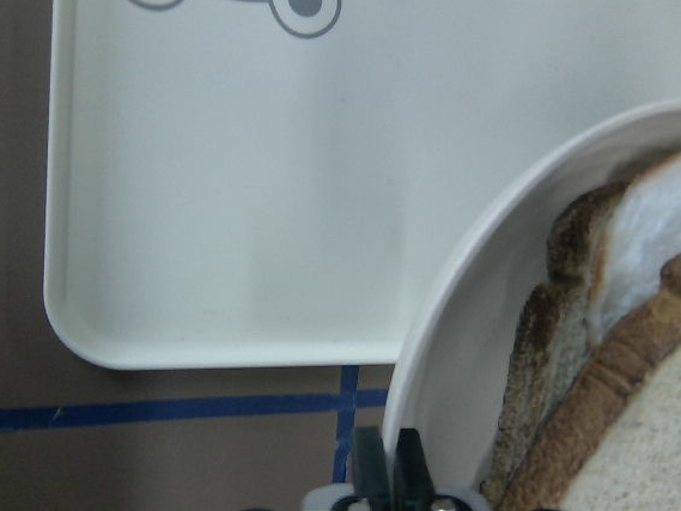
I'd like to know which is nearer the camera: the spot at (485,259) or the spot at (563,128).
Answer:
the spot at (485,259)
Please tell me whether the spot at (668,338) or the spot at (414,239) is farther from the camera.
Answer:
the spot at (414,239)
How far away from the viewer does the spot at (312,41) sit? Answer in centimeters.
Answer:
about 26.9 centimeters
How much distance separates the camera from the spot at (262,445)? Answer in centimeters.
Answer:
about 28.3 centimeters
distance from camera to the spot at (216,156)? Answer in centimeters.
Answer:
about 25.9 centimeters
